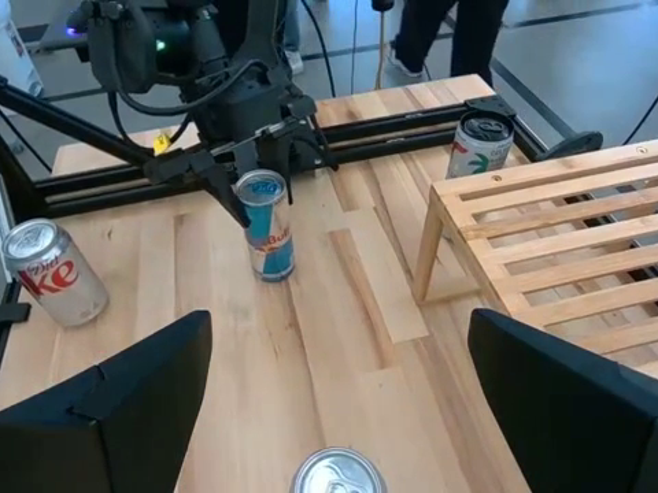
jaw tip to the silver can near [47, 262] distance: 42.5 centimeters
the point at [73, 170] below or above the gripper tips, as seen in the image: above
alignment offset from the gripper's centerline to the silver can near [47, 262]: 26.7 centimeters left and 11.1 centimeters down
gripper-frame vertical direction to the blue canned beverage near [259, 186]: down
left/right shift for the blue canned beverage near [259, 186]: 5.6 centimeters left
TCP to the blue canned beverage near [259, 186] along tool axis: 35.0 centimeters
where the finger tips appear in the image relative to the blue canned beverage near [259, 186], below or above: below
